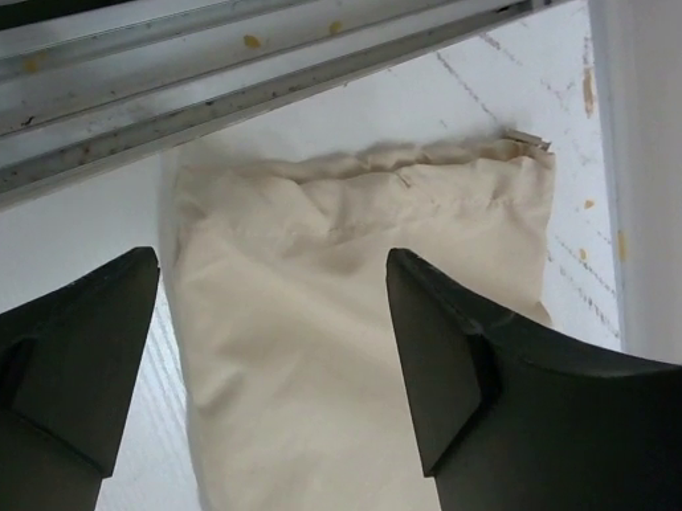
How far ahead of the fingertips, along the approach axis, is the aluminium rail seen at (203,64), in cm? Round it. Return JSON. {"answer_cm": 13}
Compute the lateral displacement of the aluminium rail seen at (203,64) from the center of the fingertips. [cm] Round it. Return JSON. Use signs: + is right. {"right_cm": -4}
